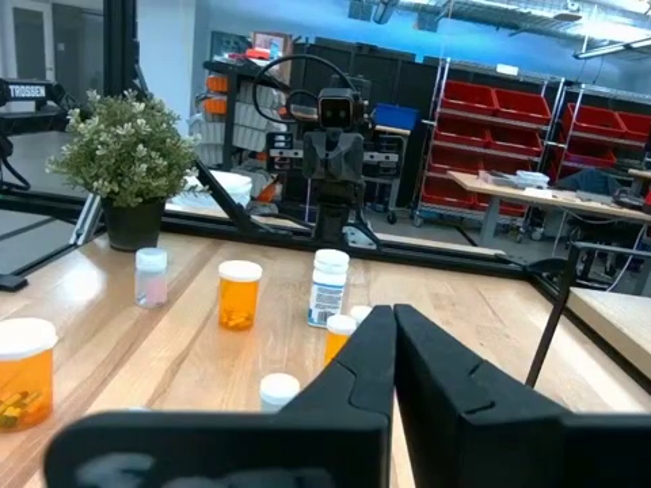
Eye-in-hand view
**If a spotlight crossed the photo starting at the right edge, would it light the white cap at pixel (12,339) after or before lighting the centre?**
After

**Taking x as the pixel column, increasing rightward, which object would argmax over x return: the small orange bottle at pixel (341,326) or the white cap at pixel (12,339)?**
The small orange bottle

